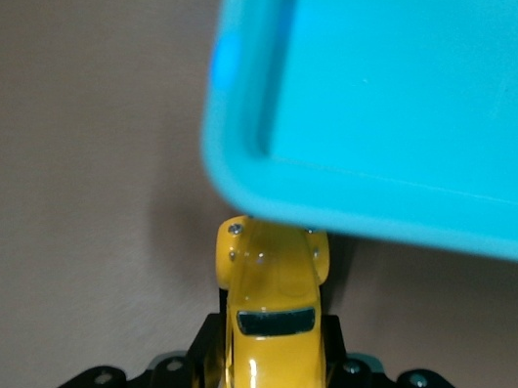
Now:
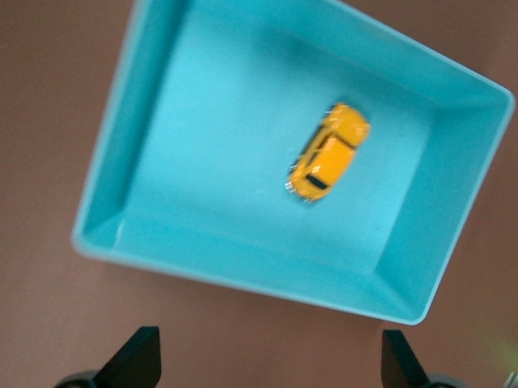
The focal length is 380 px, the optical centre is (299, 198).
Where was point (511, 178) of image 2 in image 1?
out of view
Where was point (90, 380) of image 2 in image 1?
on the gripper
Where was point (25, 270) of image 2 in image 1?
[87, 314]
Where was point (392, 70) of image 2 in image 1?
out of view
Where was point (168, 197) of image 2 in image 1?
[350, 126]
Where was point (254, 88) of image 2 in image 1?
out of view
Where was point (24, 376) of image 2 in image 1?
out of view
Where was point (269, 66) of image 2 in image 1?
out of view
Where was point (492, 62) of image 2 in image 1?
out of view
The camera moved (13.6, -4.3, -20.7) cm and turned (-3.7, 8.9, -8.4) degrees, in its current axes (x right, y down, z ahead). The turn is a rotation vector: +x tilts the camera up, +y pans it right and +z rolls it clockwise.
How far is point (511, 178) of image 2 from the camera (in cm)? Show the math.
Same point in image 1: out of view, so can't triangulate
Depth ~ 49.4 cm
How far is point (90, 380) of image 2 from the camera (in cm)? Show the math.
Same point in image 1: it moves with the camera, so can't triangulate
Depth ~ 11.2 cm
